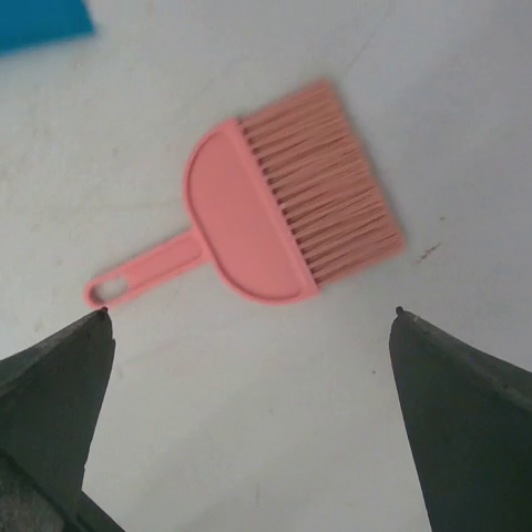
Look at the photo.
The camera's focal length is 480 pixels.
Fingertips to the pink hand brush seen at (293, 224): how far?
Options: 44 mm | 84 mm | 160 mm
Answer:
160 mm
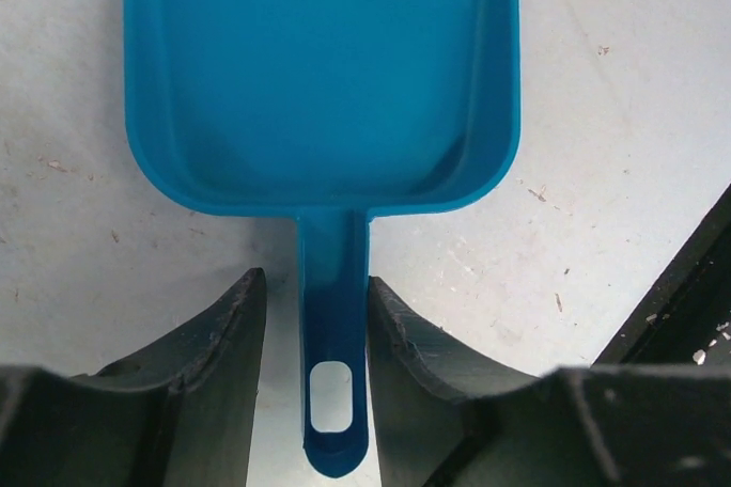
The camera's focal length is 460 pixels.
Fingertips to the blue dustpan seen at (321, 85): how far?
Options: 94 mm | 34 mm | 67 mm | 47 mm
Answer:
67 mm
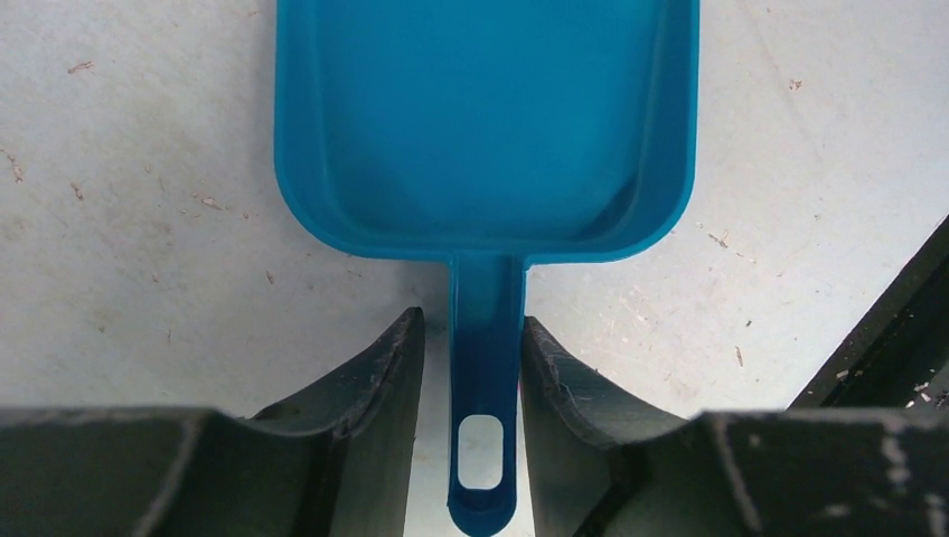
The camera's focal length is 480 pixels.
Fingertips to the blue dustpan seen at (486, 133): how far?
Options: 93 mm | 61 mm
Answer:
61 mm
